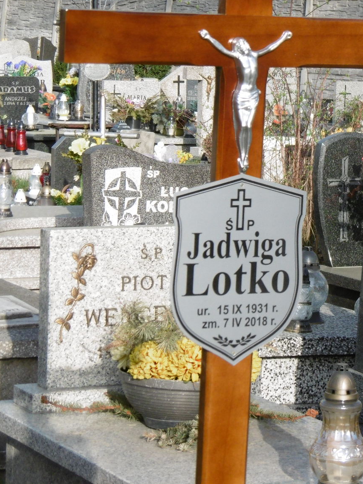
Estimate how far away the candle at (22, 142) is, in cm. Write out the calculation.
Edges: (22, 126), (20, 155)
Real size ≈ 23.3 cm
Size in the image = √((22 - 20)² + (155 - 126)²) = 29 px
Focal length ≈ 2250 px
Depth = focal length · real size / size in the image = 2250 · 23.3 / 29 = 1807.8 cm
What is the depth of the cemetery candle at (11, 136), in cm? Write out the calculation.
Edges: (12, 121), (8, 151)
Real size ≈ 23.2 cm
Size in the image = √((12 - 8)² + (151 - 121)²) = 30 px
Depth = focal length · real size / size in the image = 2250 · 23.2 / 30 = 1740.0 cm
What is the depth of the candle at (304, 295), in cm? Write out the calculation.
Edges: (306, 267), (288, 331)
Real size ≈ 24.7 cm
Size in the image = √((306 - 288)² + (331 - 267)²) = 66 px
Depth = focal length · real size / size in the image = 2250 · 24.7 / 66 = 842.0 cm
